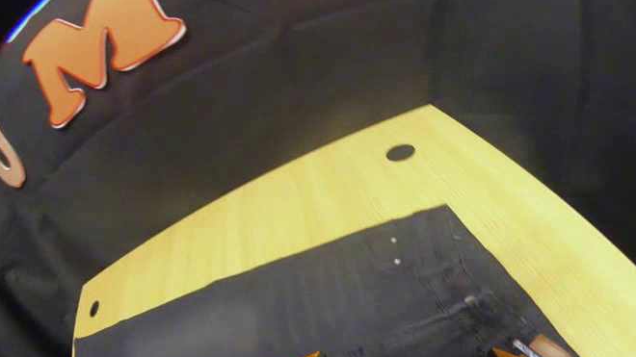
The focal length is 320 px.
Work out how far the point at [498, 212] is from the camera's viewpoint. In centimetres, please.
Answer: 38 centimetres
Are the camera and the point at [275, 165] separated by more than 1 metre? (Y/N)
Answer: N
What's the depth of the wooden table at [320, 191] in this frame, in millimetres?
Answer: 577 millimetres
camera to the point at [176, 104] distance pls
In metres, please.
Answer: 0.52 metres
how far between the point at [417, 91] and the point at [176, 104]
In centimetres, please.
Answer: 48 centimetres
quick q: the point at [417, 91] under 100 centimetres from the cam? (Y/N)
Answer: Y
